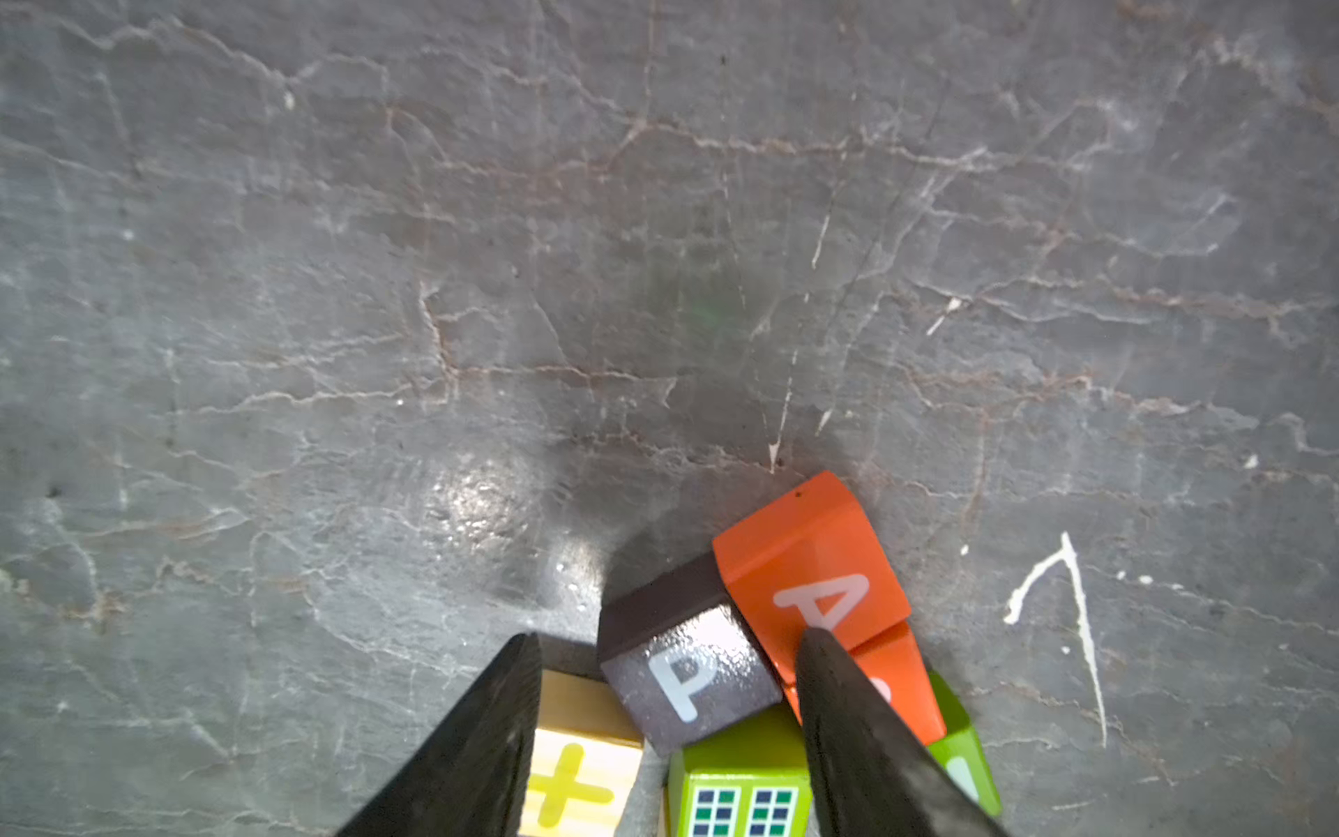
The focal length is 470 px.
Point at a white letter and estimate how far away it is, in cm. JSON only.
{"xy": [681, 690], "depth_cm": 9.8}
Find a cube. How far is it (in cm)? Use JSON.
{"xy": [741, 792], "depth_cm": 10.1}
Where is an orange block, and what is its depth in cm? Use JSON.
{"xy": [890, 655], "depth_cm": 9.9}
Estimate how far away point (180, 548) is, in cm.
9.7
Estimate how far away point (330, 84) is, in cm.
7.8
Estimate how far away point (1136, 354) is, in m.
0.101
